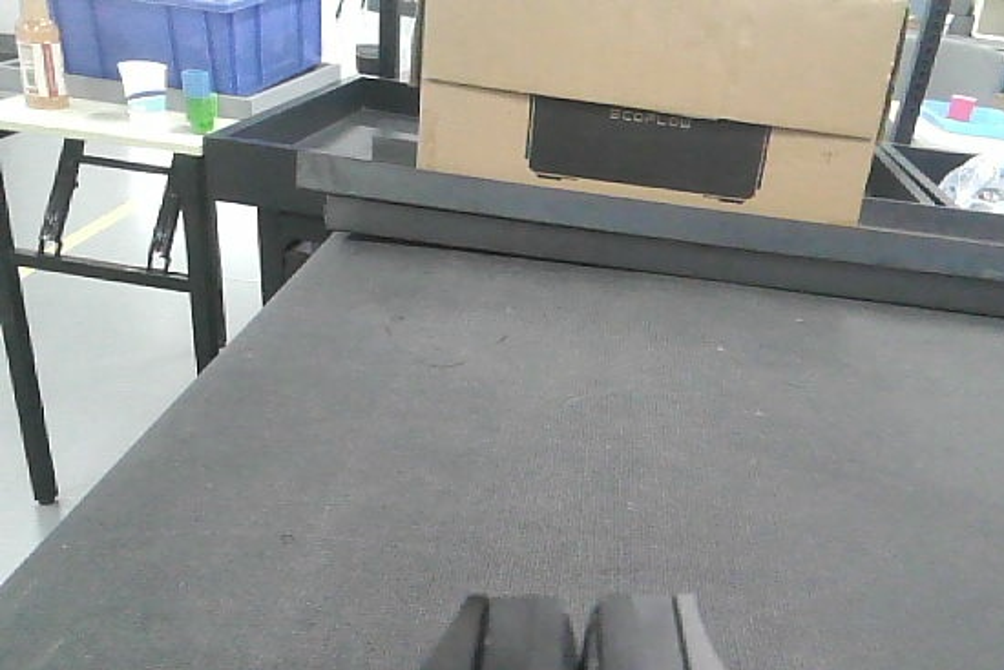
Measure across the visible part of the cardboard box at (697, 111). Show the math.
Actual size ≈ 45.9 cm
Opposite edges: (422, 111), (880, 111)
Apparent size = 880 − 422 = 458 px
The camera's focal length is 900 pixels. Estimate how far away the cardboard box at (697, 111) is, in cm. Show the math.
Depth = focal length × actual size / apparent size = 900 × 45.9 / 458 = 90.2 cm
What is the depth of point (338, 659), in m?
0.446
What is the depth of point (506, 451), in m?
0.629
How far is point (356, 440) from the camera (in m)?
0.622
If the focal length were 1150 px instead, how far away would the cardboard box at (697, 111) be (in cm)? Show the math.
Depth = focal length × actual size / apparent size = 1150 × 45.9 / 458 = 115.3 cm
